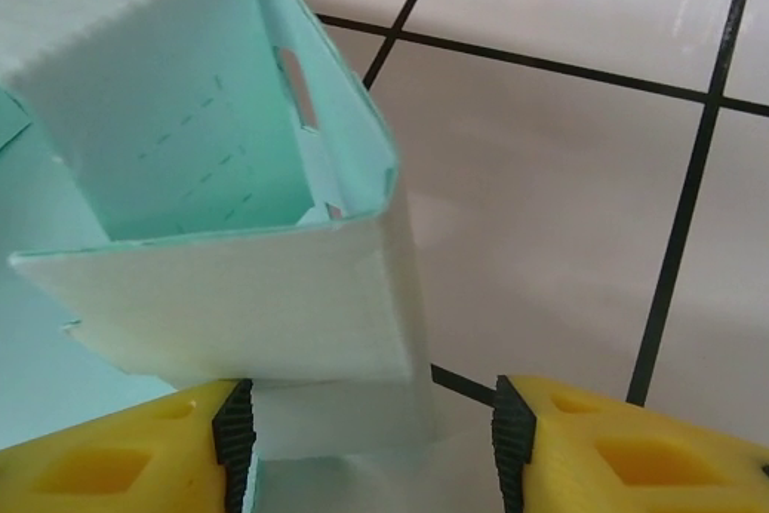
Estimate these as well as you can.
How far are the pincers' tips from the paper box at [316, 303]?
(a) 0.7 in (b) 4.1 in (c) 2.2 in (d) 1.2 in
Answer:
d
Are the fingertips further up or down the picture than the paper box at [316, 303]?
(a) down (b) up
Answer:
a
